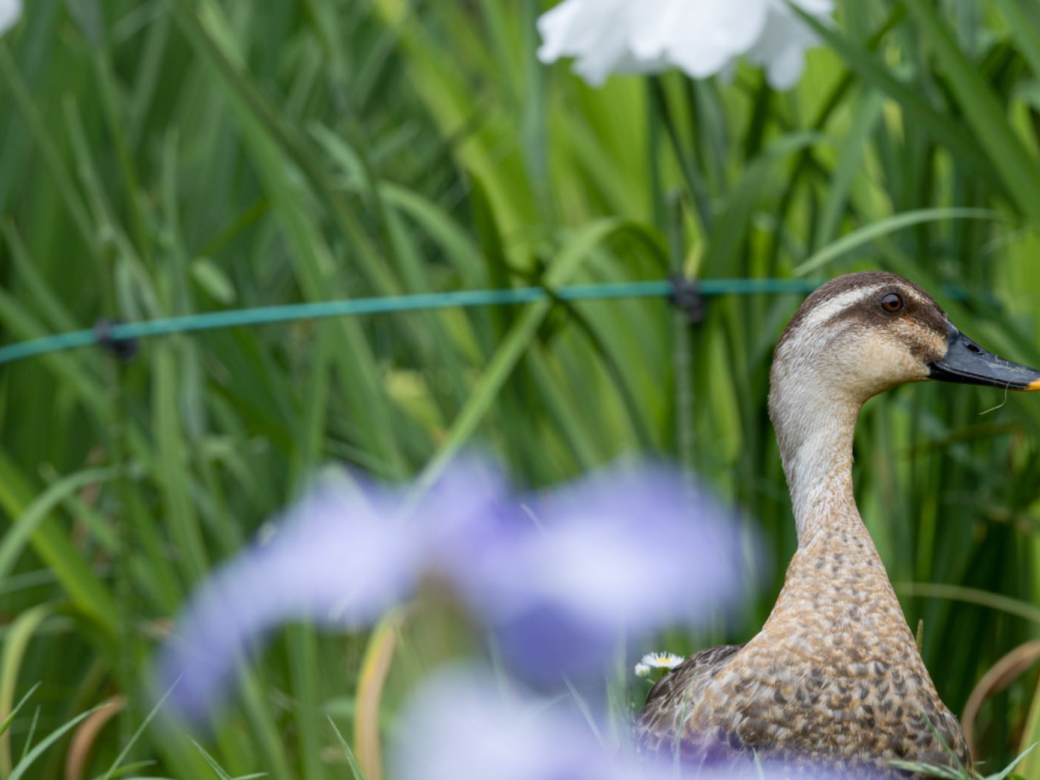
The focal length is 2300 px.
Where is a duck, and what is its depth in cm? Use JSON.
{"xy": [833, 570], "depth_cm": 91.9}
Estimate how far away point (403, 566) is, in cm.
100.2
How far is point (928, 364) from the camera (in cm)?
96.7
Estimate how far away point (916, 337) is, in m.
0.96
